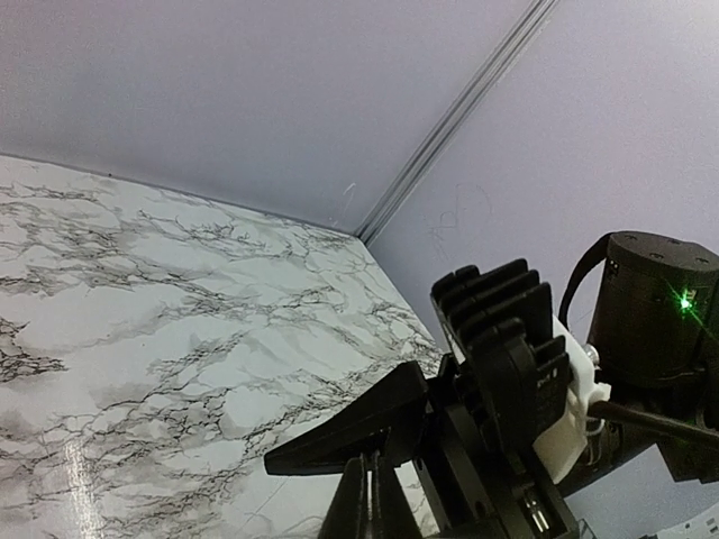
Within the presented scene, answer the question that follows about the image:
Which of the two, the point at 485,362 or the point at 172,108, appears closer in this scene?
the point at 485,362

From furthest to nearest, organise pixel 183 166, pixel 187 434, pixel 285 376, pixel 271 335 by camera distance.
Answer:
pixel 183 166, pixel 271 335, pixel 285 376, pixel 187 434

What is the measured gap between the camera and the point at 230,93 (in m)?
0.485

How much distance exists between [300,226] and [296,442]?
565 mm

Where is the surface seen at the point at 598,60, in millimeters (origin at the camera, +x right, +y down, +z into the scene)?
(428, -401, 532)

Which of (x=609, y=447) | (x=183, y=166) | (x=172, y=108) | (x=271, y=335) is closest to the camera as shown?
(x=609, y=447)

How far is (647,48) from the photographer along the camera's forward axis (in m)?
0.465

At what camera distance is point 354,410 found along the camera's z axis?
15.1 centimetres

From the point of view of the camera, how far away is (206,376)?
32.1 cm

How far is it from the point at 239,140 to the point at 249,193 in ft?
0.348

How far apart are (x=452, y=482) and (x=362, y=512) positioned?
107mm

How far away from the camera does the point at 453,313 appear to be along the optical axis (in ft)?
0.268

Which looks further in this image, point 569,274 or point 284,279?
point 569,274

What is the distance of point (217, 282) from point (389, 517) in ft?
1.348

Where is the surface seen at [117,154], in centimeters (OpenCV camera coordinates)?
(-36.1, -17.8, 44.9)

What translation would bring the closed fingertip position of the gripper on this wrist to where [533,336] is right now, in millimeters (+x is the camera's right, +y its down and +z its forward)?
(35, -40, -16)

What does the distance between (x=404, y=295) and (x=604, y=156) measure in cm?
47.2

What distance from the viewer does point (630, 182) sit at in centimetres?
49.7

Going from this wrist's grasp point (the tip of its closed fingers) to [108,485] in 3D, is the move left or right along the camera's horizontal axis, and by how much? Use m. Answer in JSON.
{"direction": "left", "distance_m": 0.178}

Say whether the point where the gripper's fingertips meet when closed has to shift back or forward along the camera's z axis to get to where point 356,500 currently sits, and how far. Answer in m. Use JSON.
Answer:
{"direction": "back", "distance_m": 0.022}

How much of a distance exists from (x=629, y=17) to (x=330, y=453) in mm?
835

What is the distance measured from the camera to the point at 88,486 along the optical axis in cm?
18.1

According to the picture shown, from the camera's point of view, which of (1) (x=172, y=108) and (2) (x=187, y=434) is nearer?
(2) (x=187, y=434)

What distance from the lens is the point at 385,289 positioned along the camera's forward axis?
0.691 metres

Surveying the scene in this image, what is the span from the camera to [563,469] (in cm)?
11.7

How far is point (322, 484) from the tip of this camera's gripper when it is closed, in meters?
0.252

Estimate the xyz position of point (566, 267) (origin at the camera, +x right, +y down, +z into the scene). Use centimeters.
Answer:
(33.0, -1.5, 56.6)
